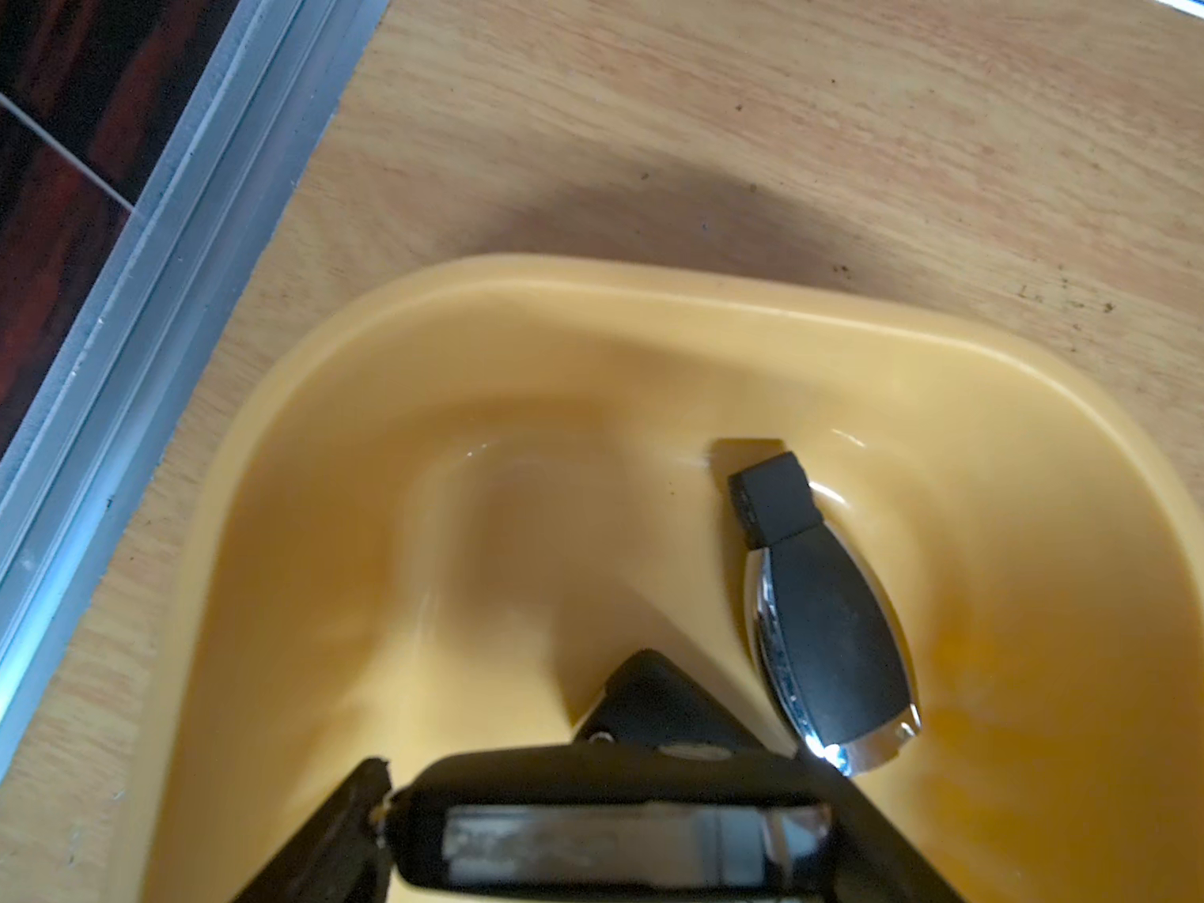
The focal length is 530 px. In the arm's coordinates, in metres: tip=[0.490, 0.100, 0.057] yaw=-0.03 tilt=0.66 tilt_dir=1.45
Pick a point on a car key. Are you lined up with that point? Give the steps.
Car key: pixel (592, 846)
Going straight down, the gripper lands at: (583, 781)
Error right in the picture ≈ -0.001 m
Error up in the picture ≈ 0.003 m
Picture right, in the arm's axes = (cos(yaw), sin(yaw)) = (cos(-0.03), sin(-0.03)) = (1.000, -0.030)
Picture up, in the arm's axes = (-sin(yaw), cos(yaw)) = (0.030, 1.000)
Move = error right × picture right + error up × picture up = -0.001 × (1.000, -0.030) + 0.003 × (0.030, 1.000) = (-0.001, 0.003) m
Target = tip + move = (0.490, 0.100) + (-0.001, 0.003) = (0.489, 0.103) m
Length of the move = √((-0.001)² + 0.003²) = 0.003 m
Lined up (within 0.02 m)? 0.003 < 0.02, so yes
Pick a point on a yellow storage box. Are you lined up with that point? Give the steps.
Yellow storage box: pixel (626, 280)
Going straight down, the gripper lands at: (583, 781)
Error right in the picture ≈ 0.008 m
Error up in the picture ≈ 0.083 m
Picture right, in the arm's axes = (cos(yaw), sin(yaw)) = (cos(-0.03), sin(-0.03)) = (1.000, -0.030)
Picture up, in the arm's axes = (-sin(yaw), cos(yaw)) = (0.030, 1.000)
Move = error right × picture right + error up × picture up = 0.008 × (1.000, -0.030) + 0.083 × (0.030, 1.000) = (0.010, 0.083) m
Target = tip + move = (0.490, 0.100) + (0.010, 0.083) = (0.500, 0.183) m
Length of the move = √(0.010² + 0.083²) = 0.084 m
Lined up (within 0.02 m)? 0.084 ≥ 0.02, so no
